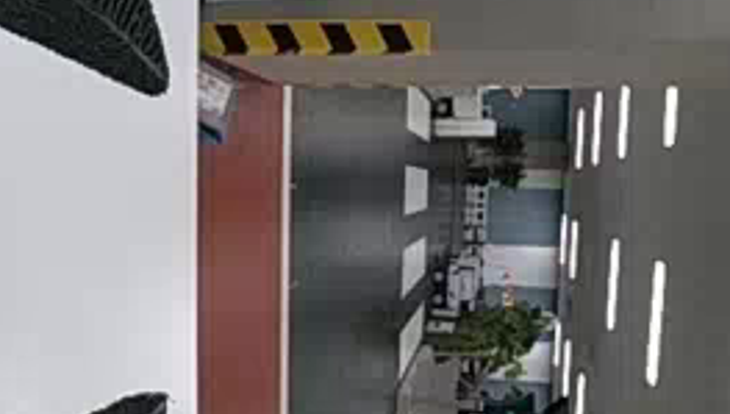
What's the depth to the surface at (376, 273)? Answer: 530.3 cm
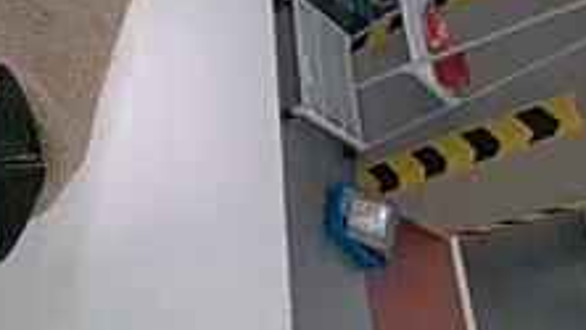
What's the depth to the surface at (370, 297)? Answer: 216.1 cm
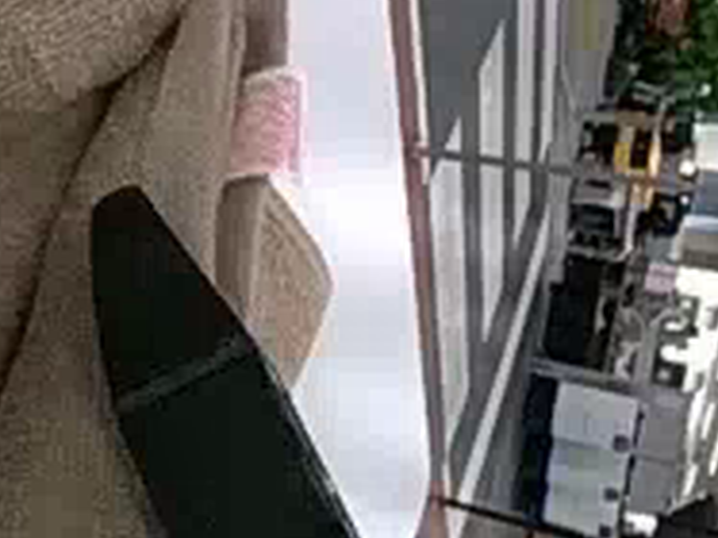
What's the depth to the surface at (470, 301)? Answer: 456.1 cm
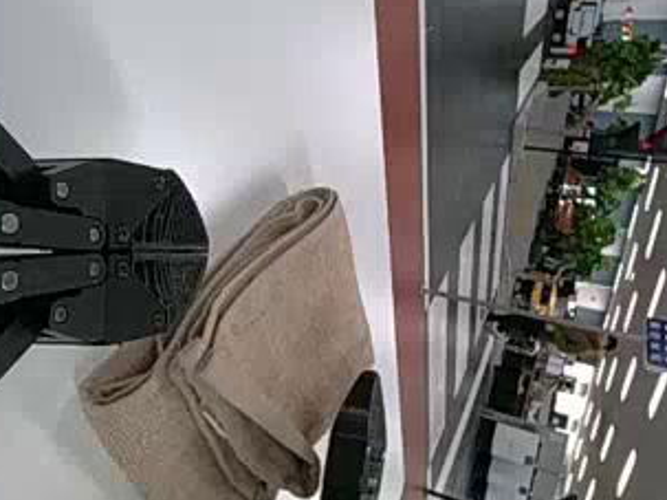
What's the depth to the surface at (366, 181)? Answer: 49.3 cm
